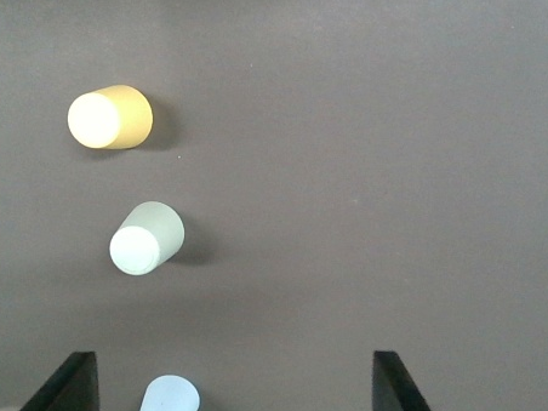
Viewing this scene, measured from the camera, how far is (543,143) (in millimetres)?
561

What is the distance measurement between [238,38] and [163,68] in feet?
0.31

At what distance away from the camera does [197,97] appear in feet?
1.82

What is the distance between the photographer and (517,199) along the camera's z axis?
57.6cm

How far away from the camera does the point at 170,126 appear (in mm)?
563

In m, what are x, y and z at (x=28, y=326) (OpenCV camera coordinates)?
(-0.335, 0.166, 0.625)

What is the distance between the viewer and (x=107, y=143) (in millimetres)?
488

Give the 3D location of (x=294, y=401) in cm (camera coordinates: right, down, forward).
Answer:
(2.7, 26.9, 64.4)

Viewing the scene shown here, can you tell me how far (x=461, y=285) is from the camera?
603mm

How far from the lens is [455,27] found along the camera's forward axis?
53.2cm

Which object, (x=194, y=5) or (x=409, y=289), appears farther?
(x=409, y=289)

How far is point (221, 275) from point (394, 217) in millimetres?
230

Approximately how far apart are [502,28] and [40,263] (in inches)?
24.88

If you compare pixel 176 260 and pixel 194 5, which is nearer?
pixel 194 5

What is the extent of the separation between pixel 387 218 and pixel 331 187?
8.0 centimetres

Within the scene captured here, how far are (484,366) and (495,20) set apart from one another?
1.423ft

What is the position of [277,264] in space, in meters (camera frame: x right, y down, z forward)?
(0.003, 0.076, 0.600)

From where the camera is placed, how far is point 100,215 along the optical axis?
0.59 metres

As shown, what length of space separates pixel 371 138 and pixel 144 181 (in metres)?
0.28

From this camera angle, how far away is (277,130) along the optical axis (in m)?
0.56

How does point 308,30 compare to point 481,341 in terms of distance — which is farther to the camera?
point 481,341
